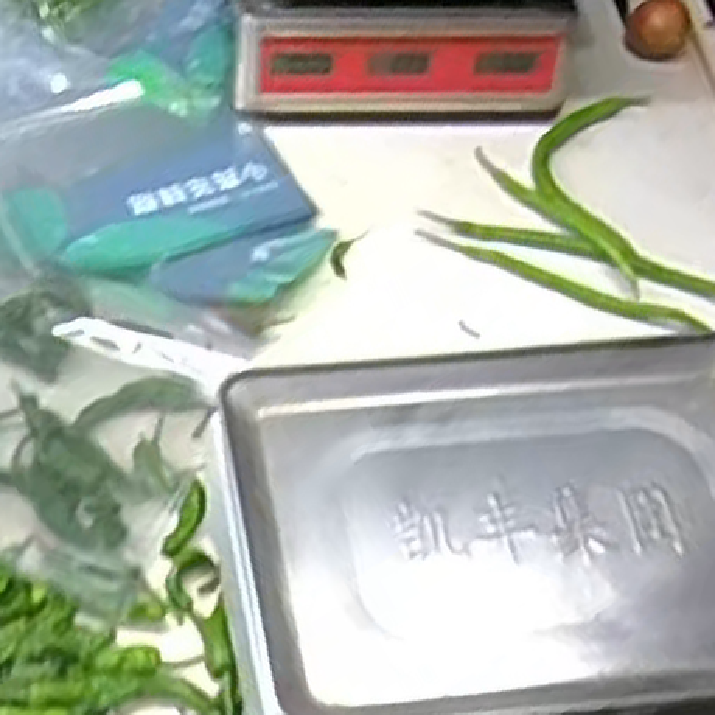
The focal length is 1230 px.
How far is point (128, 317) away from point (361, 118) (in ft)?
1.00

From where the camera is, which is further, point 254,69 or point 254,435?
point 254,69

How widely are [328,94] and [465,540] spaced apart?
54.2cm

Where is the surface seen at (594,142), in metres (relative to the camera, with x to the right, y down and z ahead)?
(0.211, -0.191, 1.181)

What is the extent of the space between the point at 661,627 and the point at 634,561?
43mm

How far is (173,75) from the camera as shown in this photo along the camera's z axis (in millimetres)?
1159

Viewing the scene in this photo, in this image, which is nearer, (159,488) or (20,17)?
(159,488)

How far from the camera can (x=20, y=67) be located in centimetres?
119.6

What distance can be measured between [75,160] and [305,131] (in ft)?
0.66

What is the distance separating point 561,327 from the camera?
0.99 m

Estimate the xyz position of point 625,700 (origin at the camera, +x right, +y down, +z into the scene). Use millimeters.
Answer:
(138, 177, 636)

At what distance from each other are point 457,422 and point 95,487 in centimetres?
25.4

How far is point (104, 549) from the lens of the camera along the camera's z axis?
0.78 metres

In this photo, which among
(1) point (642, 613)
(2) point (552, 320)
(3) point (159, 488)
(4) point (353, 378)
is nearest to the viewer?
(1) point (642, 613)

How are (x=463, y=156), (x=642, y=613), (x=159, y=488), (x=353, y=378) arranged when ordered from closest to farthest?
(x=642, y=613), (x=353, y=378), (x=159, y=488), (x=463, y=156)

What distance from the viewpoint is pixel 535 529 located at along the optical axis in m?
0.70

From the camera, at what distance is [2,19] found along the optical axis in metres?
1.19

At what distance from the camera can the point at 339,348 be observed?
93.9cm

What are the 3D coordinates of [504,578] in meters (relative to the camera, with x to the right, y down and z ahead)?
(0.080, 0.121, 0.673)

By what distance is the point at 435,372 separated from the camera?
2.539ft

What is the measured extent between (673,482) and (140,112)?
24.91 inches

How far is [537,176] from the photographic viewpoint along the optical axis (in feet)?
3.63

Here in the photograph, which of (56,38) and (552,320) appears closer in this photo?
(552,320)
